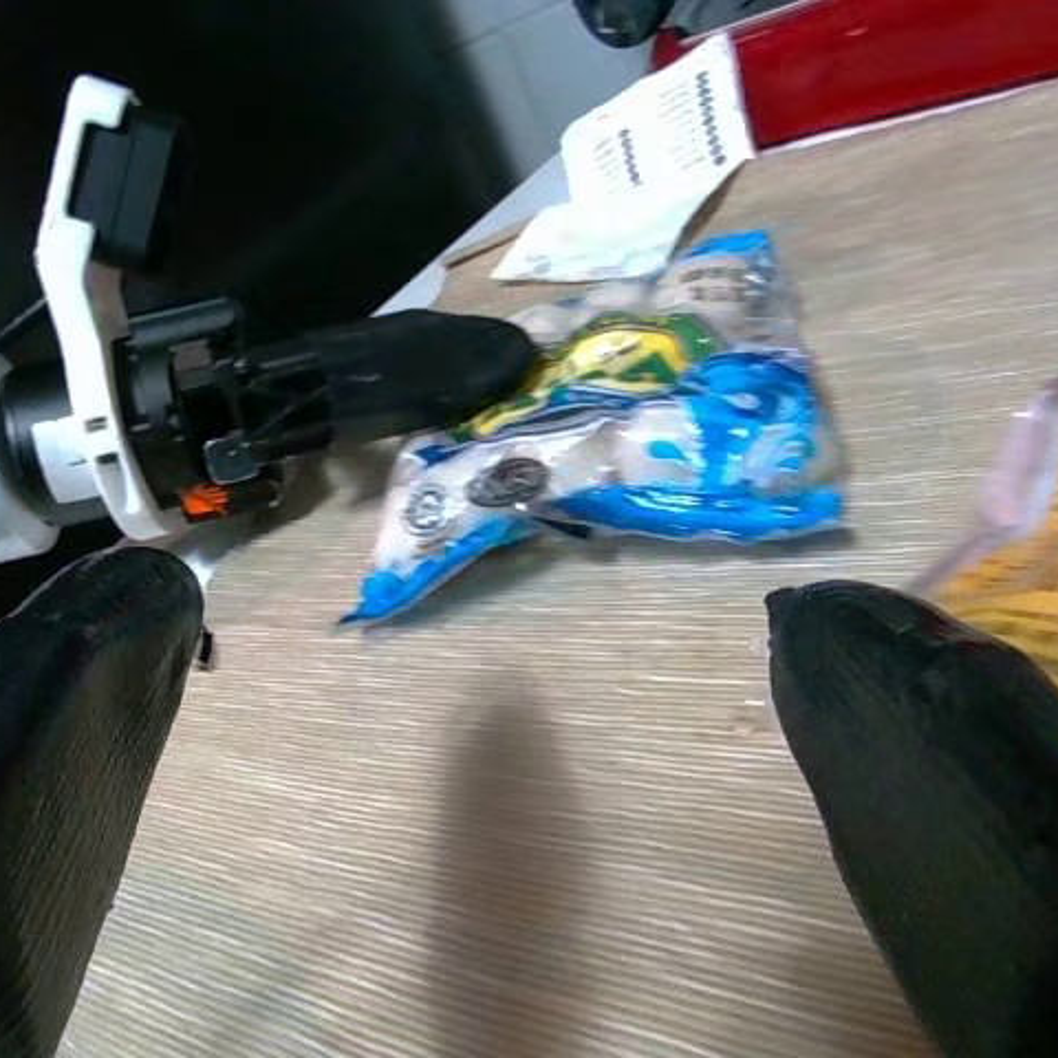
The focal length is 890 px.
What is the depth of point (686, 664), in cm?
14.6
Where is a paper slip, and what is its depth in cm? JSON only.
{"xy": [653, 153], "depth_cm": 34.3}
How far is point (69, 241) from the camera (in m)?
0.230
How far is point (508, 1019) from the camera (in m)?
0.116
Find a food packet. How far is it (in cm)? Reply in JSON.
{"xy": [666, 417], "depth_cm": 18.0}
